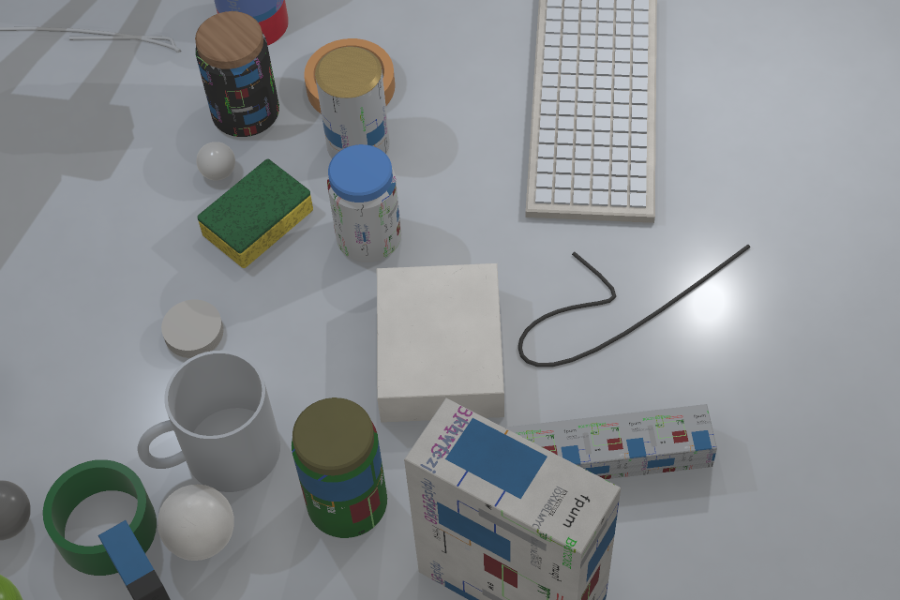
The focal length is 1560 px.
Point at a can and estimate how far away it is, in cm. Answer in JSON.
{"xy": [352, 99], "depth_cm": 152.3}
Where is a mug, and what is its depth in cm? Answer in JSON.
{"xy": [218, 409], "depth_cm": 146.4}
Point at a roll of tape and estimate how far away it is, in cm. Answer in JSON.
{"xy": [82, 487], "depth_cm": 141.1}
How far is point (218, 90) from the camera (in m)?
1.581
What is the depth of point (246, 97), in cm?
158.9
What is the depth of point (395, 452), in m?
1.442
